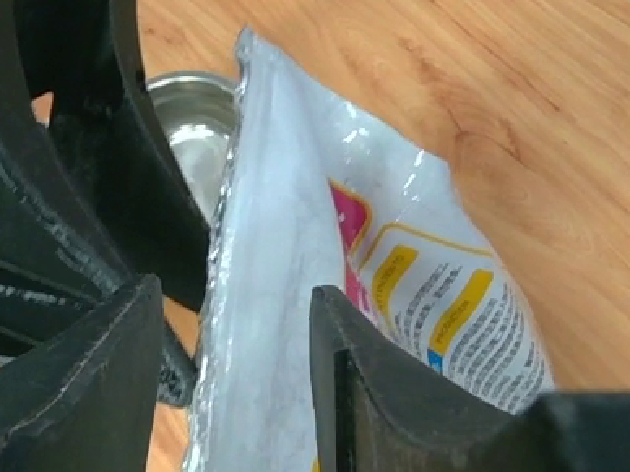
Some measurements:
**What's the distance to the spot at (405,67) from the camera position (cm)?**
51.0

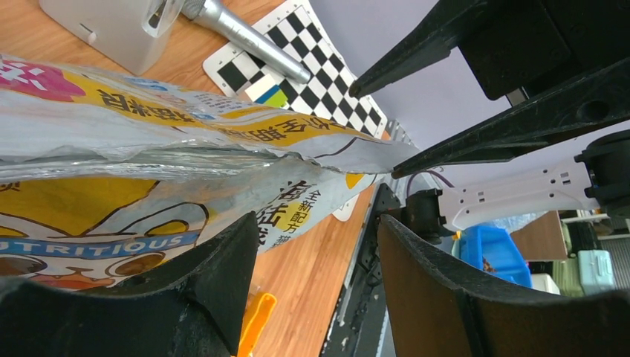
**What's the distance to the spot at (63,43) from the camera position (cm)?**
32.1

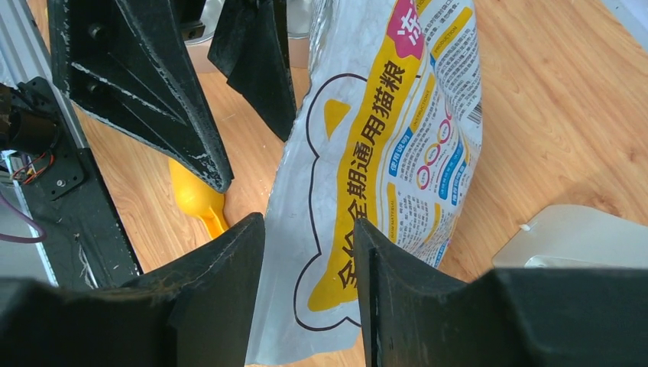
**What's the distance to the spot at (159,84) from the camera position (cm)?**
13.8

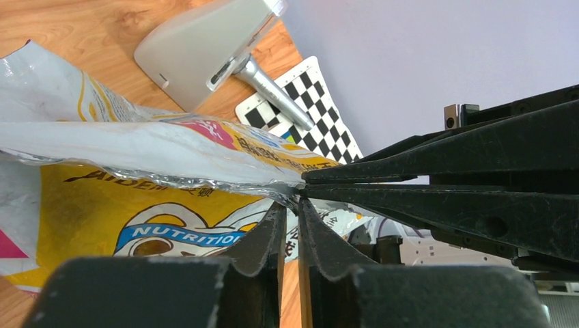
**What's the distance to the spot at (425,246) from the camera position (cm)?**
51.9

